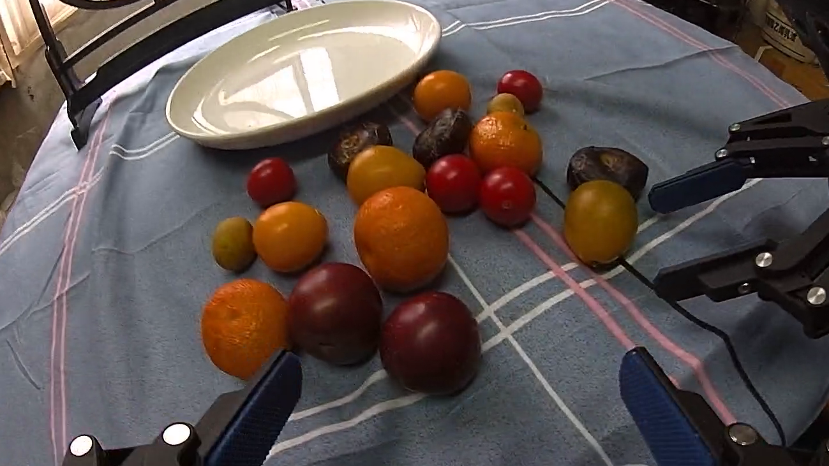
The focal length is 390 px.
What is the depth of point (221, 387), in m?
0.150
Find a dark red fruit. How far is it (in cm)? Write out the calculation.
Location: (431, 334)
Opposite edges: (430, 292), (430, 393)
Size in pixels = 393 − 292 = 101 px
True size ≈ 3.7 cm
Depth = focal length × true size ÷ size in pixels = 390 × 3.7 ÷ 101 = 14.3 cm
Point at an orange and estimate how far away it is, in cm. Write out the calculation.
Location: (399, 231)
Opposite edges: (360, 257), (445, 220)
Size in pixels = √((445 − 360)² + (257 − 220)²) = 93 px
True size ≈ 4.1 cm
Depth = focal length × true size ÷ size in pixels = 390 × 4.1 ÷ 93 = 17.2 cm
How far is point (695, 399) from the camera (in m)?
0.077
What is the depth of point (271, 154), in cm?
25.2
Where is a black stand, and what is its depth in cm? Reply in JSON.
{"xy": [179, 29], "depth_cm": 37.4}
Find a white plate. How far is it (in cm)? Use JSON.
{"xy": [307, 69], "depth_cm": 32.0}
